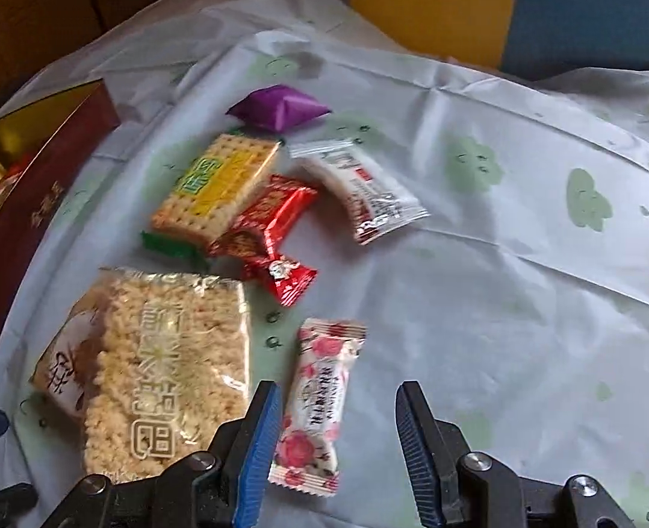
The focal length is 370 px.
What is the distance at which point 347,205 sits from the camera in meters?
0.22

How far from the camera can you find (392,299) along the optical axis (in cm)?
19.5

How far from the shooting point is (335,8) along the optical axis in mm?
682

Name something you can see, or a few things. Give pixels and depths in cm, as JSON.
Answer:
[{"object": "round table", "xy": [587, 233], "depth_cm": 21.7}, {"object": "pink flowered packet", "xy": [316, 402], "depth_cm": 15.2}, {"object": "white packet", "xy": [365, 194], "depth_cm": 21.6}]

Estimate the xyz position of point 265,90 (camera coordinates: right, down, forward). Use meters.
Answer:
(-0.045, -0.133, 0.259)

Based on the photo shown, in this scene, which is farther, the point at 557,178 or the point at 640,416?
the point at 557,178

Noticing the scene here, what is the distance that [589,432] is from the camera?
0.473 feet

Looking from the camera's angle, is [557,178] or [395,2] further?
[395,2]

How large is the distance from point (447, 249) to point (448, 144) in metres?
0.10

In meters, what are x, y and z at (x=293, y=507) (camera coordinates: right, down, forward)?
(-0.014, 0.105, 0.136)

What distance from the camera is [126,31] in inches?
21.48

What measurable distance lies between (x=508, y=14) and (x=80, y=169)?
0.85 m

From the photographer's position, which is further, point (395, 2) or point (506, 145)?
point (395, 2)

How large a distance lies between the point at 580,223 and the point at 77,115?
0.41m

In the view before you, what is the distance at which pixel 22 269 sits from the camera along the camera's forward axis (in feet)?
0.69

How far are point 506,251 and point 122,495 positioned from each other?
0.739 feet

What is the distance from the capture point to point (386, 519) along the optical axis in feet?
0.43

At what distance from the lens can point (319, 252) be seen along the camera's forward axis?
0.701 ft
